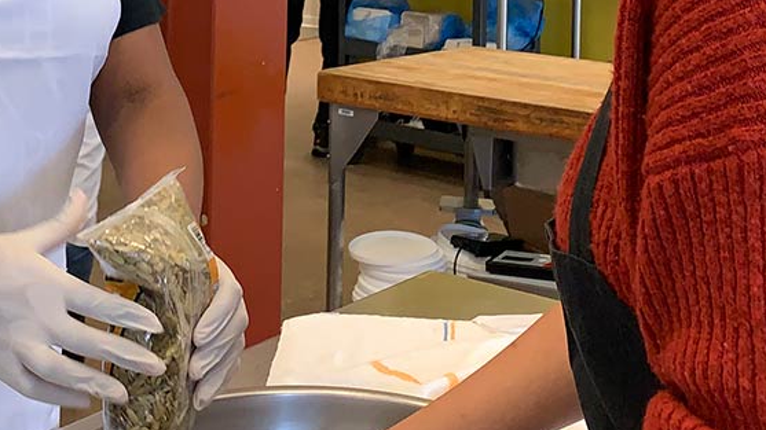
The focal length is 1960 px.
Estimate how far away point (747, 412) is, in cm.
105.8
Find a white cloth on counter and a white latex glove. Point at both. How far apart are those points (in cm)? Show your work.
White cloth on counter: at (406, 359), depth ≈ 174.3 cm
White latex glove: at (17, 308), depth ≈ 138.2 cm
Offset in the image plane ≈ 31.1 cm
Depth offset = 174.3 - 138.2 = 36.1 cm
Total distance = √(offset in the image plane² + depth offset²) = √(31.1² + 36.1²) = 47.6 cm
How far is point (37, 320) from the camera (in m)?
1.380
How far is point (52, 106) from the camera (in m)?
1.647
